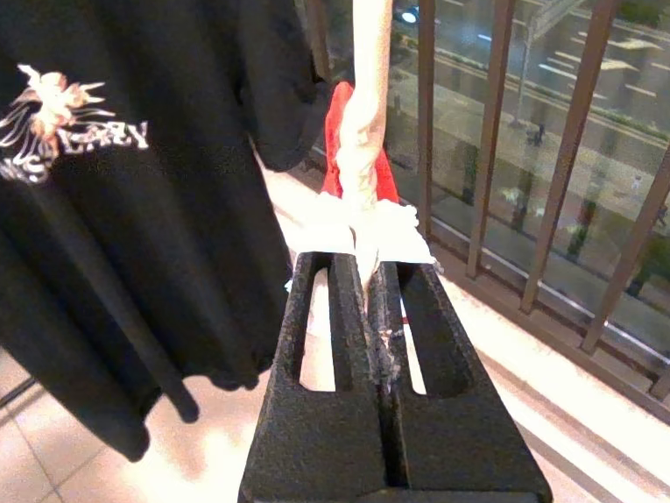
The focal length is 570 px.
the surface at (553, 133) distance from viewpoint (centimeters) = 82.0
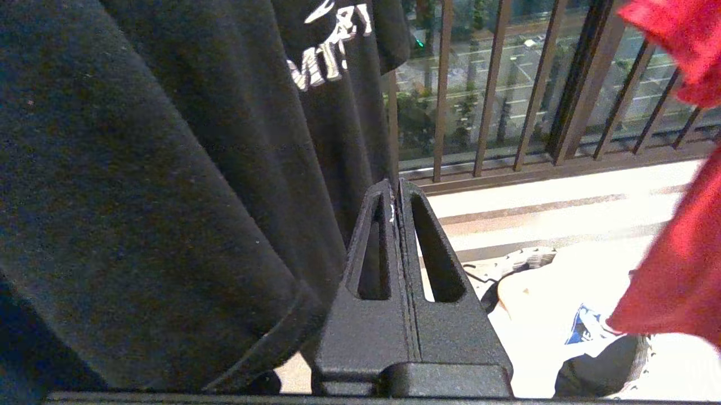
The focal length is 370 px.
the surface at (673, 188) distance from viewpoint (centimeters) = 108.1
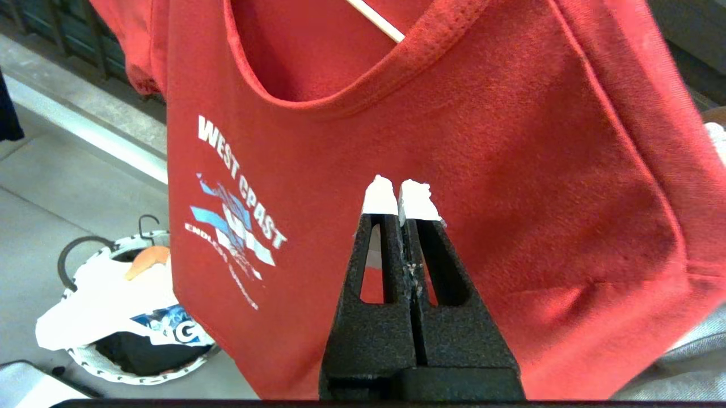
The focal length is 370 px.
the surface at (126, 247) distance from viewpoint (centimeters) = 89.4
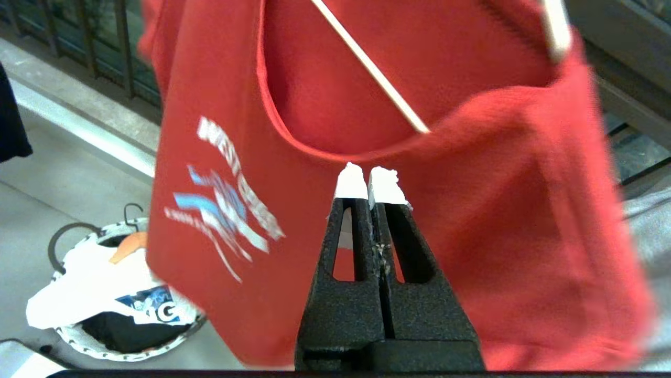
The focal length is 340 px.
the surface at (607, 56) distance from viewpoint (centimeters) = 60.3
